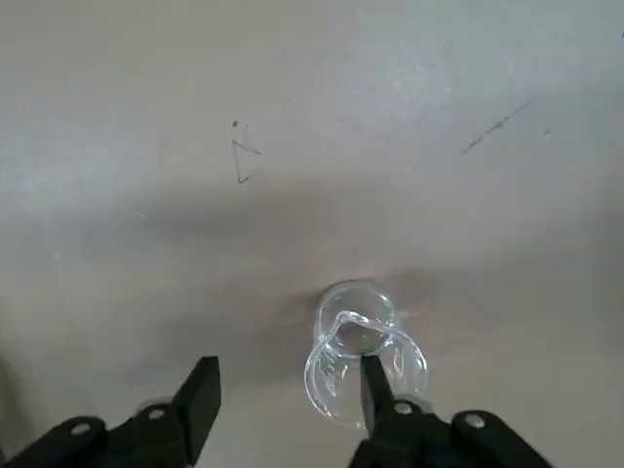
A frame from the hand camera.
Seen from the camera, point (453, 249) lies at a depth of 7.9 in.
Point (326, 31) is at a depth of 7.1 in.
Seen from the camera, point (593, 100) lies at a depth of 7.2 in.
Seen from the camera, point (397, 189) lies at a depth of 7.7 in.
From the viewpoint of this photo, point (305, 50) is 7.1 in away.
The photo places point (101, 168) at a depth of 7.8 in.
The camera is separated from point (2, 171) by 7.9 in.
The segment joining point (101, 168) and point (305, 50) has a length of 4.8 in.
